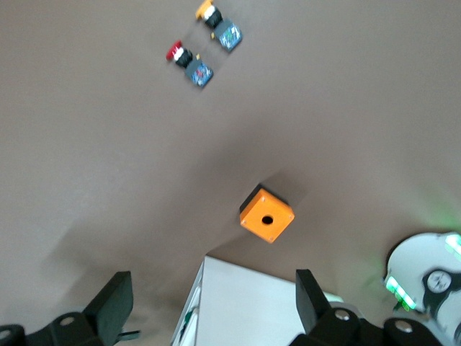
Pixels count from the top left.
**Question:** Horizontally in the frame, is the hand to the right or left of the red-capped button at pixel (188, 61)? Answer in JSON.
**Answer:** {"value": "right"}

**Question:** Would the fingertips overshoot the orange-yellow-capped button at pixel (215, 22) if the gripper advanced 5 inches? Answer in JSON.
**Answer:** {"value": false}

**Question:** What 3D move in camera directions (left/right, up/down, forward/back) takes the red-capped button at pixel (188, 61) to the position of the orange-yellow-capped button at pixel (215, 22)? (in inches) Use signs: + is right and up and forward. Answer in JSON.
**Answer:** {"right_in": 1.8, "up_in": 2.1, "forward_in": -0.8}

